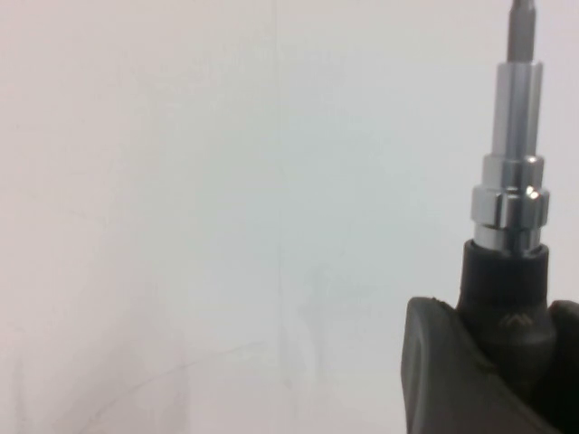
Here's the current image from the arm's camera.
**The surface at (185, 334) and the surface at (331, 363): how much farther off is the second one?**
Around 4.2 centimeters.

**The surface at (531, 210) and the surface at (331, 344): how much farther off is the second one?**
Around 15.8 centimeters.

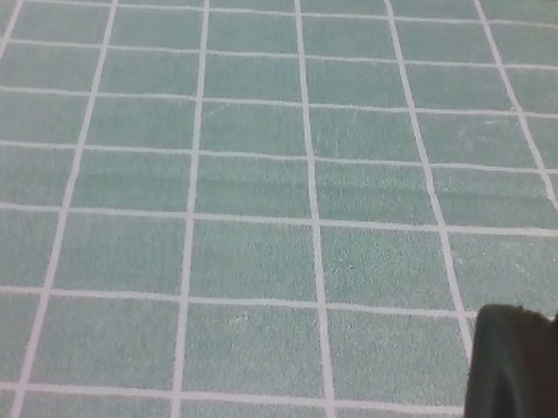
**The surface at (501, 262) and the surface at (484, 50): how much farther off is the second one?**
Around 11.5 centimeters.

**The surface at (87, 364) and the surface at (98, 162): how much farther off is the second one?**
Around 7.8 centimeters.

